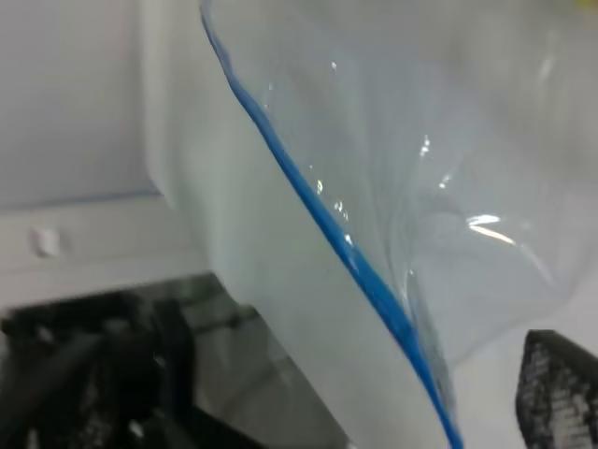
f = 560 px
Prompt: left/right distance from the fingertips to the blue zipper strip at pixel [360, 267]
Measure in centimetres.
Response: 3.4 centimetres to the right

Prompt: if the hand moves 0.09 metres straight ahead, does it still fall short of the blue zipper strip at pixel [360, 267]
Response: yes

